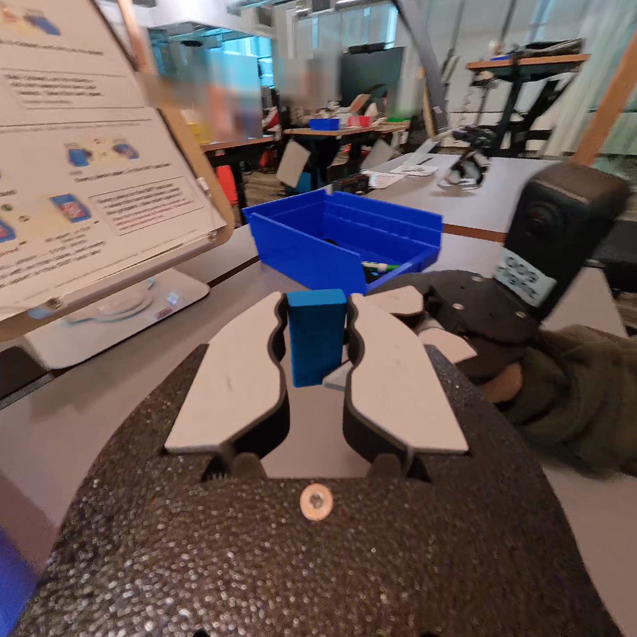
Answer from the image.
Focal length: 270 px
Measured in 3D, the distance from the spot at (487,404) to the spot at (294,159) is 3.718 m.
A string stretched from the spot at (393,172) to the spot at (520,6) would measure 7.187 m.
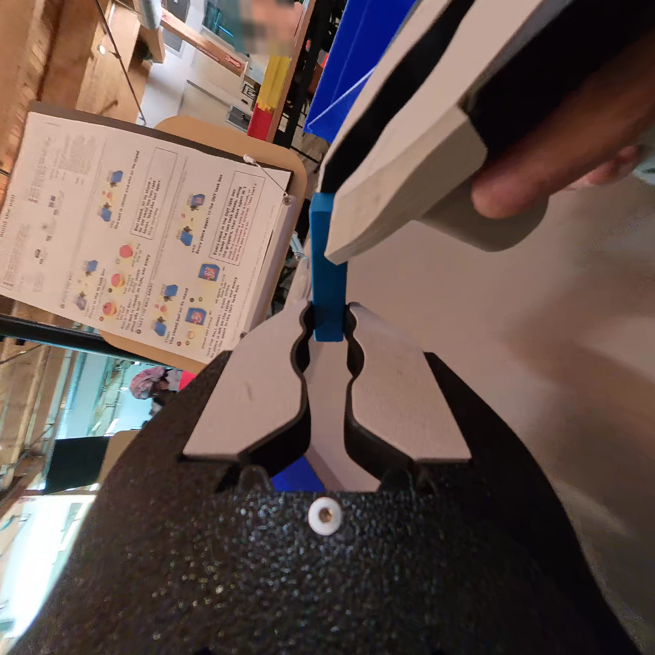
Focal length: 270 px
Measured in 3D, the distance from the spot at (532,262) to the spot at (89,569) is 0.221 m.
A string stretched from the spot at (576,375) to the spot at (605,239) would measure 0.071 m.
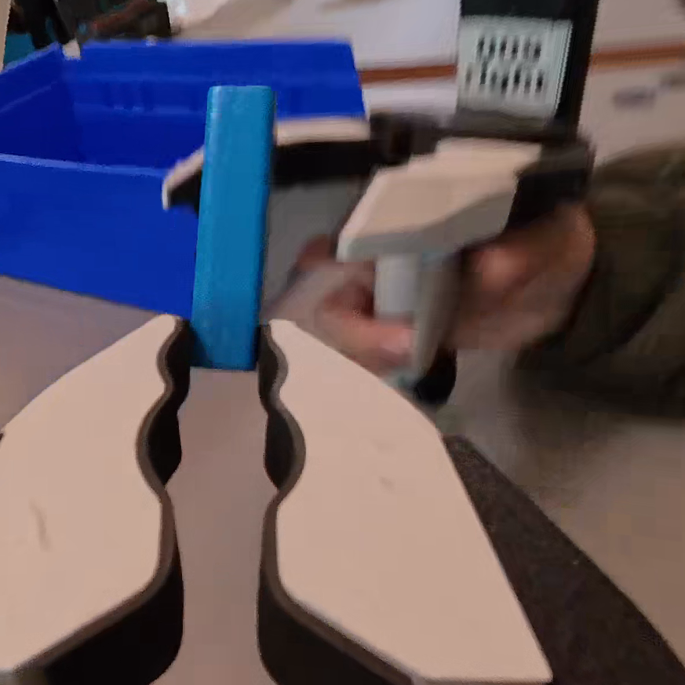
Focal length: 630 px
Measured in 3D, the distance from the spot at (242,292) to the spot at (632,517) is 0.200 m.
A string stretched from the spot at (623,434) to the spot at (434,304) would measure 0.154 m.
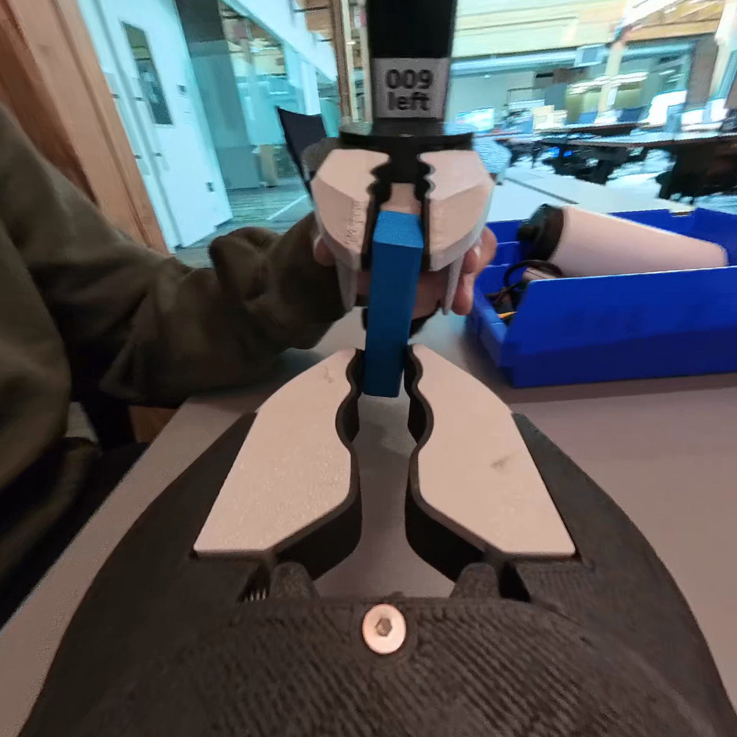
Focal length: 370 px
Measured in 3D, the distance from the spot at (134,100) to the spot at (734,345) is 4.855 m.
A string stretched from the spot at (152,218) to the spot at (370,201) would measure 0.874 m.
